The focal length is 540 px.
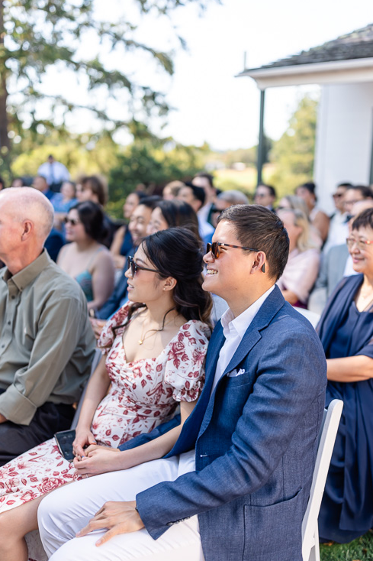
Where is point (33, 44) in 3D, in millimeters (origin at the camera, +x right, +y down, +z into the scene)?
(-3925, -6024, 13955)

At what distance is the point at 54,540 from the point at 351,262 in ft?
9.80

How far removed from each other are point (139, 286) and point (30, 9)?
45.8ft

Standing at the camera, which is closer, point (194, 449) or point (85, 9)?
point (194, 449)

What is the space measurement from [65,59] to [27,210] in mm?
13012

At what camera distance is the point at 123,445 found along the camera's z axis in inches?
92.0

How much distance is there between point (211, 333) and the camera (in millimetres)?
2475

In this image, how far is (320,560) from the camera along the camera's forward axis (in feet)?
9.15

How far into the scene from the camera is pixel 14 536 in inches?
83.6

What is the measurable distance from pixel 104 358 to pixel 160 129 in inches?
565

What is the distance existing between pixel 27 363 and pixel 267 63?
265 inches

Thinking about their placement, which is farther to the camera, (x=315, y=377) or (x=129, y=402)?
(x=129, y=402)

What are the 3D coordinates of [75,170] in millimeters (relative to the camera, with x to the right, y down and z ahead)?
(-4724, -4674, 23238)

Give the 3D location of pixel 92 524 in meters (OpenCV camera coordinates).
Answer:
(-0.31, 0.81, 1.80)

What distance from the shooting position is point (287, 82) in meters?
7.80

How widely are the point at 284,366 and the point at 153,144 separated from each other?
1545 cm

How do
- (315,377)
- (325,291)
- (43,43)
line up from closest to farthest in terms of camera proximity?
(315,377) < (325,291) < (43,43)

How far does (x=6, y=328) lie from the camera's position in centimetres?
295

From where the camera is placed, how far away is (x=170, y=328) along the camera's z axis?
255cm

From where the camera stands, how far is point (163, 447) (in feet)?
7.35

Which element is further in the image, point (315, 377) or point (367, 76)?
point (367, 76)

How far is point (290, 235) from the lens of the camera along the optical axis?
4707 millimetres

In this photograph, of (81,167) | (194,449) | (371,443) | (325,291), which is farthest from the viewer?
(81,167)
